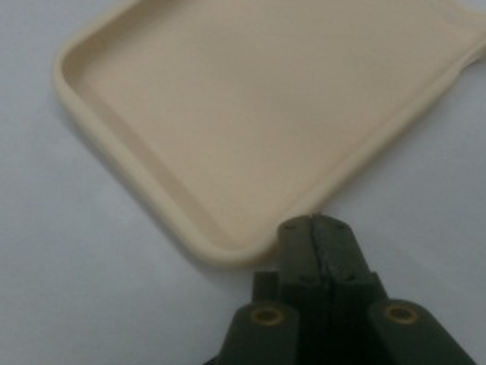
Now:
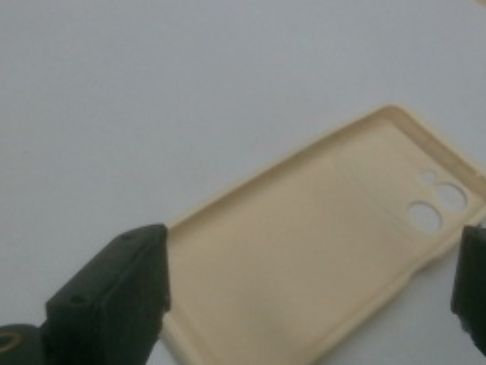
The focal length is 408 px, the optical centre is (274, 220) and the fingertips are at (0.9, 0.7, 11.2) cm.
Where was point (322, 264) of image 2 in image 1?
[332, 68]
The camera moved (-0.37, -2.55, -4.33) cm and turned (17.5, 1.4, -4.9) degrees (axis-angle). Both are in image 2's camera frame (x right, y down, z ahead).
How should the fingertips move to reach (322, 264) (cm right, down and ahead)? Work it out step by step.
Match in image 1: (332, 68)
Lens distortion: small
With the camera's turn undone = (332, 68) rotated by (-17.5, -1.4, 4.9) degrees = (325, 204)
Disparity in y = 204 - 264 = -60 px
Pixels from centre = 204 - 220 = -16 px
Depth = (focal length * move down - pixels from centre * move ahead) / disparity = (408 * (-2.55) - (-16) * (-4.33)) / (-60) = (-1040.4 - 69.28) / (-60) = -1109.68 / (-60) = 18.5 cm
Right of the camera = (x - centre x) * depth / focal length = (322 - 274) * 18.5 / 408 = 2.2 cm
Down from the camera = (y - centre y) * depth / focal length = (264 - 220) * 18.5 / 408 = 2.0 cm
From the fingertips = (right, down, depth) - fingertips = (2.2, 2.0, 18.5) - (0.9, 0.7, 11.2) = (1.3, 1.3, 7.3) cm
Is that point where the fingertips would close? no
